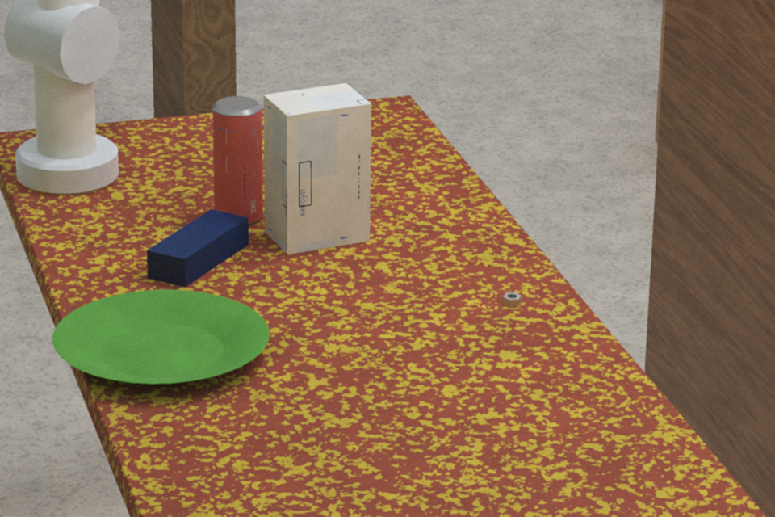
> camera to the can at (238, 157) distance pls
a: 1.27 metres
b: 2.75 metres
b
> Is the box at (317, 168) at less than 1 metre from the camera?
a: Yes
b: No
b
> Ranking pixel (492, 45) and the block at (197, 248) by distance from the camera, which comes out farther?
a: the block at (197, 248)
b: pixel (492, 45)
b
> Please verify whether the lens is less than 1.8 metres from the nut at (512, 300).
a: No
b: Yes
a
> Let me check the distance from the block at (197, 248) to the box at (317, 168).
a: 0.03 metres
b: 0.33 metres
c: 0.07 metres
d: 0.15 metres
d
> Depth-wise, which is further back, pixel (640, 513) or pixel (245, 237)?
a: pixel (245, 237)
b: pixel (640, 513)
a
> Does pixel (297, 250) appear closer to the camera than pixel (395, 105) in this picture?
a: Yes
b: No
a
